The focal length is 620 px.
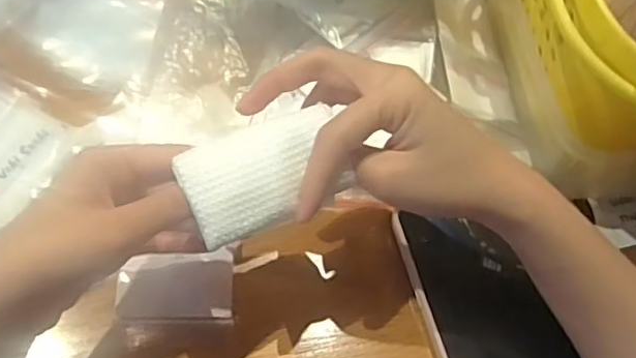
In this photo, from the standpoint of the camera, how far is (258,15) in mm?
446

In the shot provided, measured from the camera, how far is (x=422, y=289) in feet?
1.221

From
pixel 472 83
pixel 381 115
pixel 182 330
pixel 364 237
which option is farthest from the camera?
pixel 472 83

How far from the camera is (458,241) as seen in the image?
38.7 centimetres

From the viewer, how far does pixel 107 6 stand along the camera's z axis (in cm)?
46.7

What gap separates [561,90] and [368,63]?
0.139 m

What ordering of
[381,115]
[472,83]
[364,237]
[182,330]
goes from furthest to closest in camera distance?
[472,83], [364,237], [182,330], [381,115]

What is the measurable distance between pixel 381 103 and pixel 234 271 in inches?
6.02

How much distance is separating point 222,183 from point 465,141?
0.115 m

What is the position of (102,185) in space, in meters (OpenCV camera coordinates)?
(-0.100, 0.003, 0.286)

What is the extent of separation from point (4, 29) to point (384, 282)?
335 mm

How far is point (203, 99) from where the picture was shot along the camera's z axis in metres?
0.417

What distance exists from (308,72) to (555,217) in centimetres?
13.8

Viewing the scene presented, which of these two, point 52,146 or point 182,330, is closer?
point 182,330

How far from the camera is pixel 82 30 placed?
0.458 m

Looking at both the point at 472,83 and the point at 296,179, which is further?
the point at 472,83

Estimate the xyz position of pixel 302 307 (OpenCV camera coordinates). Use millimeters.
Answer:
(-9, 77, 374)

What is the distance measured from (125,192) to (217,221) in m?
0.048

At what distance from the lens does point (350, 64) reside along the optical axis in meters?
0.304

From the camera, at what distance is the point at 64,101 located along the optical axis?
1.390ft

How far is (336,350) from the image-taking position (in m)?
0.362

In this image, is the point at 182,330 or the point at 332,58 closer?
the point at 332,58

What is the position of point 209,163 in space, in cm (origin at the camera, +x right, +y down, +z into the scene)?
(-5.0, -0.7, 28.5)
